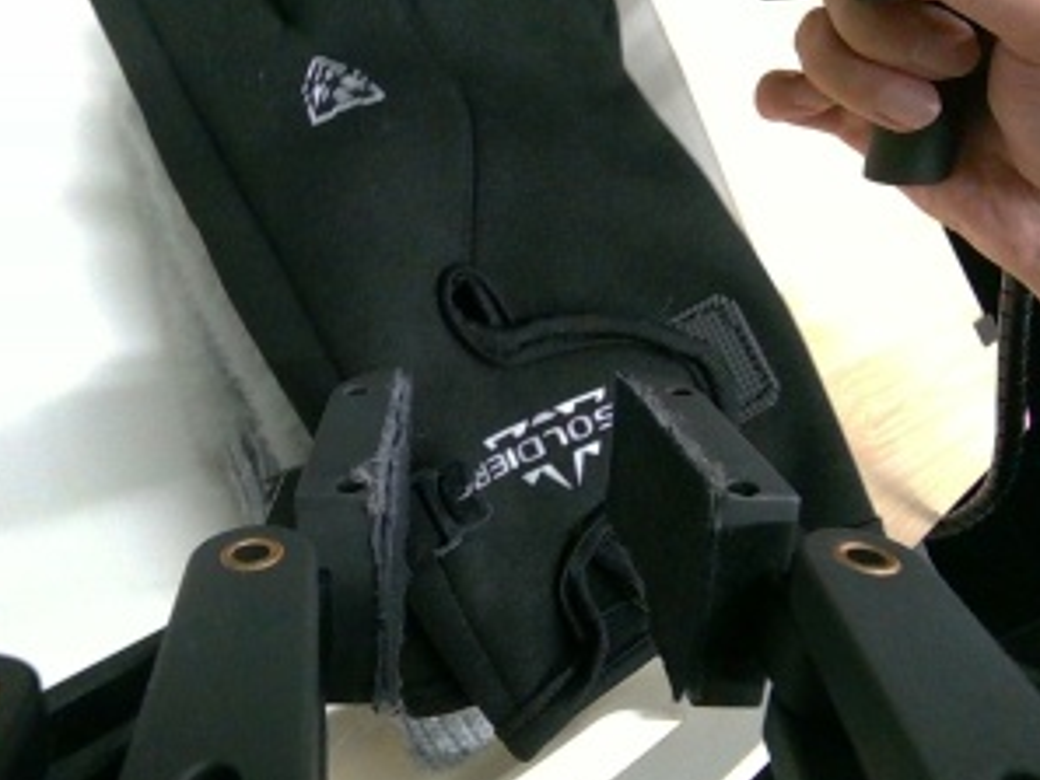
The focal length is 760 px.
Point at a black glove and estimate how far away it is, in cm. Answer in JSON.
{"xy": [467, 229], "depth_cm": 14.2}
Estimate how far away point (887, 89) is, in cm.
20.9
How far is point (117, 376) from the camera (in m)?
0.189
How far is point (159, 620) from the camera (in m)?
0.178
